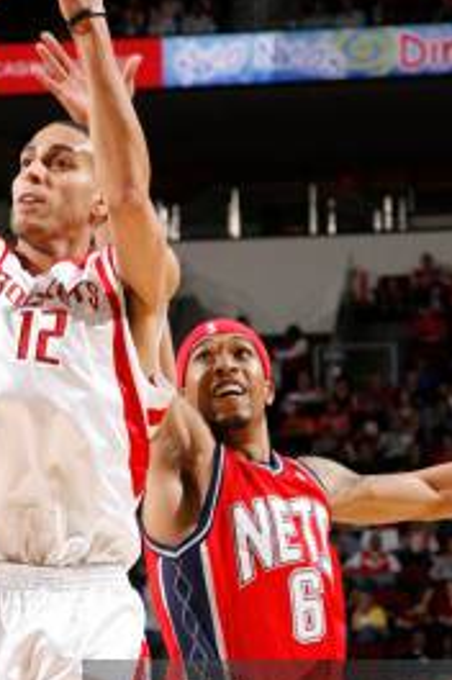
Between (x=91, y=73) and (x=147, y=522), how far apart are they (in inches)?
59.1

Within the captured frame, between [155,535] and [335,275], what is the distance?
876 inches

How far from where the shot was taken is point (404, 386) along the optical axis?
27569mm

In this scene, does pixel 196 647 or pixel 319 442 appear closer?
pixel 196 647

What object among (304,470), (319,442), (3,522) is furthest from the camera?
(319,442)

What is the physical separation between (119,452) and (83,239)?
722 mm

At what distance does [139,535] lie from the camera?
6.70 meters

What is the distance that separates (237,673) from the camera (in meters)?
6.77

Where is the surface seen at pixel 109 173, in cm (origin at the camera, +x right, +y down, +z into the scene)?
(-30, -43, 603)

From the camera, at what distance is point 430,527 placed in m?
24.4

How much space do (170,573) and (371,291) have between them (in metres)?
22.2

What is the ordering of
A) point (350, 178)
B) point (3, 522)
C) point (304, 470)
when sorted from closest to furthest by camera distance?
point (3, 522)
point (304, 470)
point (350, 178)

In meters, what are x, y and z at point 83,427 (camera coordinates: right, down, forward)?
(-0.37, 0.23, 6.03)

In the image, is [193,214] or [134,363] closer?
[134,363]

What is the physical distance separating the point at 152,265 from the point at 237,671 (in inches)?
52.7

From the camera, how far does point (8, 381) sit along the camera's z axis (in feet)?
19.8

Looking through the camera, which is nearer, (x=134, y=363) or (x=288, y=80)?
(x=134, y=363)

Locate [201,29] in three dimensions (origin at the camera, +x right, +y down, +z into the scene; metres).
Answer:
(-0.32, -4.00, 30.06)

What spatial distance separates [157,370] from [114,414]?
0.32 metres

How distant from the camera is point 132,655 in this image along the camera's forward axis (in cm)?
589

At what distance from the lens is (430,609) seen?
2262 cm

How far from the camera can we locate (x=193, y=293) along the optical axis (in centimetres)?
2877

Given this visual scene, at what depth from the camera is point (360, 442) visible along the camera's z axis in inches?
1032
